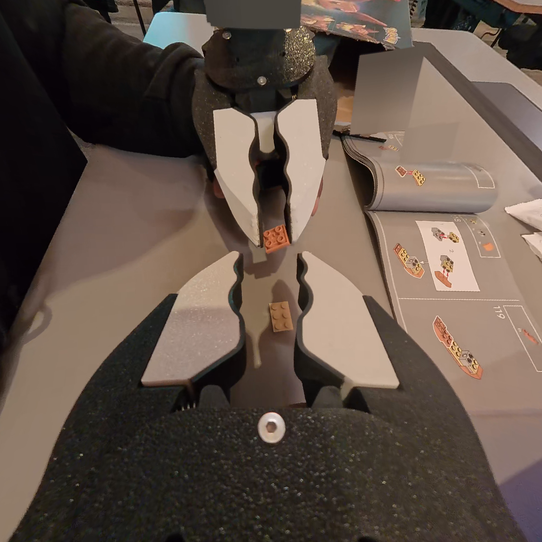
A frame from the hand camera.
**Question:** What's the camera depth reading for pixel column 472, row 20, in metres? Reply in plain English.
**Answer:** Looks like 2.108 metres.

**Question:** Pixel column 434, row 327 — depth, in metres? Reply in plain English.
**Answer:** Roughly 0.190 metres.

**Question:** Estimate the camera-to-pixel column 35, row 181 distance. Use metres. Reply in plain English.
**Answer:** Estimated at 0.197 metres.

